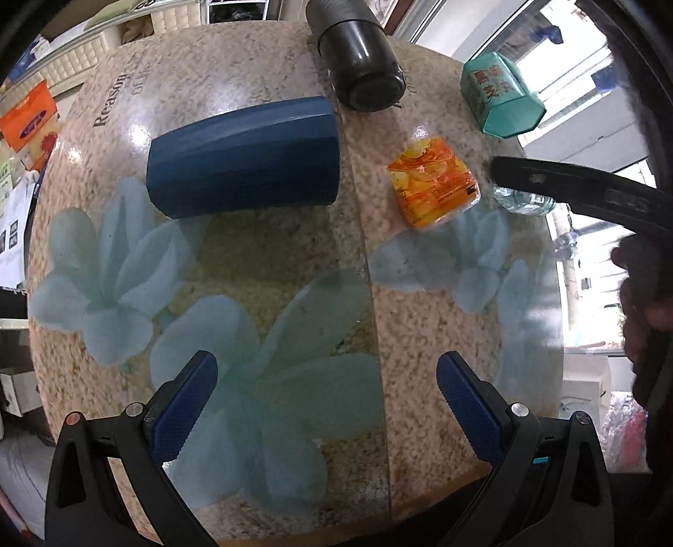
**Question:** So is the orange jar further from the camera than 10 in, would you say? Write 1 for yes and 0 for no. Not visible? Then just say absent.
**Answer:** absent

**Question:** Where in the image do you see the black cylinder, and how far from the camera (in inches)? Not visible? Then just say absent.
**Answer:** (358, 53), 6.5 in

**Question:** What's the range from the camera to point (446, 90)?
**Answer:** ~10.8 in.

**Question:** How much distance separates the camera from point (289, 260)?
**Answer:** ~7.2 in.

